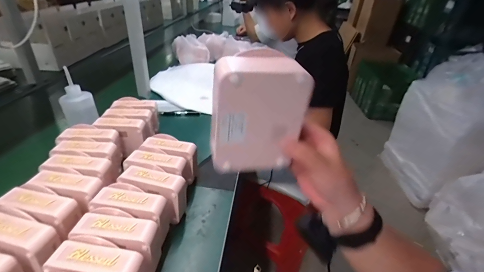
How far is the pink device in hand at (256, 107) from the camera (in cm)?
29.6
